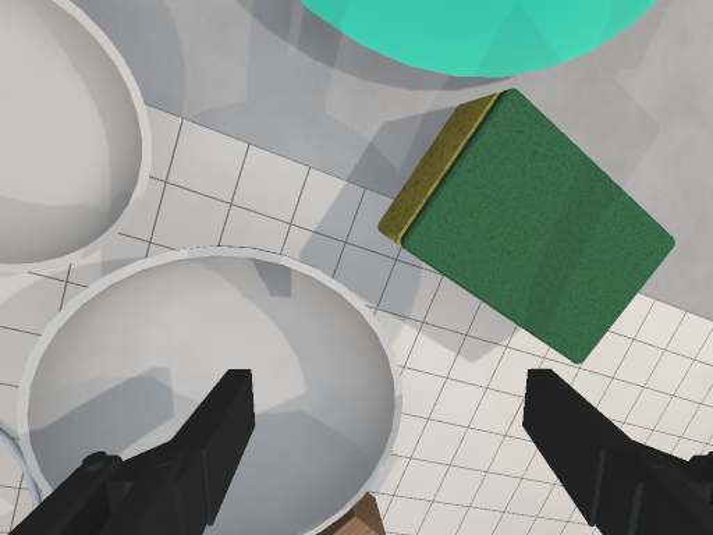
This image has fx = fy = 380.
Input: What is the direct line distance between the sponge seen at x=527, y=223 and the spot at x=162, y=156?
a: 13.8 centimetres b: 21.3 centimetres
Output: a
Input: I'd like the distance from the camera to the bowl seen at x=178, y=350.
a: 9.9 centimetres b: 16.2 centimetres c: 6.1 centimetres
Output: b
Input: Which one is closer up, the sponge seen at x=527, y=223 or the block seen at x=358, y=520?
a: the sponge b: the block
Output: a
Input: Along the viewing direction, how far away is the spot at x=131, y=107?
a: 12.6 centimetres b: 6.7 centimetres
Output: a
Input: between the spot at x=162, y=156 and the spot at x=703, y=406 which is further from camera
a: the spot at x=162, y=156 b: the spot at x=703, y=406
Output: b
